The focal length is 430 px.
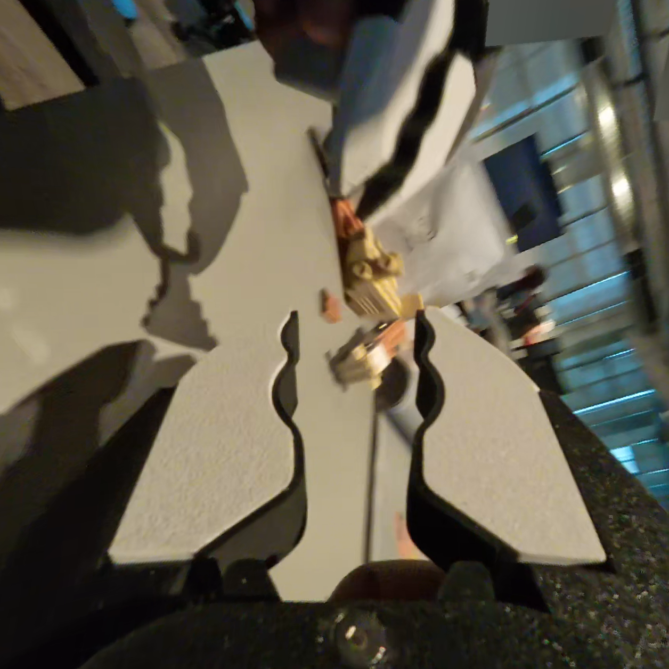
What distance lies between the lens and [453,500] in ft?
0.224

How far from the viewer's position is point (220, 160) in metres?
0.283

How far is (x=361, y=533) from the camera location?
26.0 cm

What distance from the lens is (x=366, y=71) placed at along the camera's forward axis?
14.0 cm

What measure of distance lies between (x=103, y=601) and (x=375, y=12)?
0.167m

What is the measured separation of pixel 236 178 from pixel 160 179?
0.078 m

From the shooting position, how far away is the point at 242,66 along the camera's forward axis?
1.226 ft

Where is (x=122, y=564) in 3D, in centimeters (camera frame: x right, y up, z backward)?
(-3.0, -3.3, -6.2)

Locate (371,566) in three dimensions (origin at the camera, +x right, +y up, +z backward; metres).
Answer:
(0.013, -0.077, -0.139)

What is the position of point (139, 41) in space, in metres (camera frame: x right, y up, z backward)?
(-0.727, 1.098, -1.684)

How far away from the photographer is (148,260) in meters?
0.195

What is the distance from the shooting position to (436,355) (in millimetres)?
103

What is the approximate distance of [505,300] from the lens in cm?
358.3

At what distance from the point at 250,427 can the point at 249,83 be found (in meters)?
0.373

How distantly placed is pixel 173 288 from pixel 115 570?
0.511 ft

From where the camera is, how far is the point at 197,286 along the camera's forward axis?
216 millimetres
